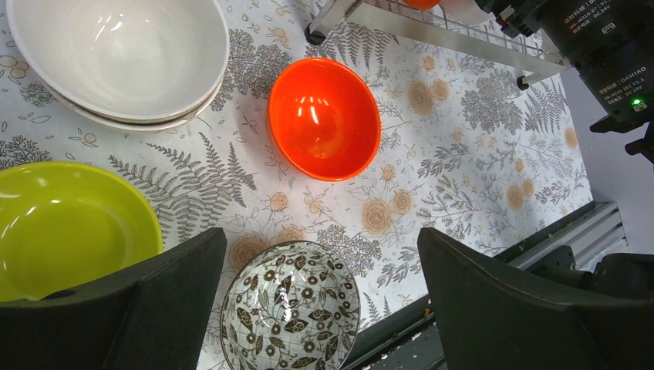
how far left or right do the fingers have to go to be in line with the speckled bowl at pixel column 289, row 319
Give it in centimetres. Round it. Approximately 3 cm to the left.
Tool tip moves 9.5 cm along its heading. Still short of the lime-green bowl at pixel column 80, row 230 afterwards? no
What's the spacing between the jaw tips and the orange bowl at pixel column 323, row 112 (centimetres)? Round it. 20 cm, roughly.
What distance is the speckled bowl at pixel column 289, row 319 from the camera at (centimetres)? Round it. The depth is 30 cm.
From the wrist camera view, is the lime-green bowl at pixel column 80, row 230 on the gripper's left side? yes
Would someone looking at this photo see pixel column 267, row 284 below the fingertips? Yes.
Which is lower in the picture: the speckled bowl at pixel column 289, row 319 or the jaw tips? The speckled bowl at pixel column 289, row 319 is lower in the picture.
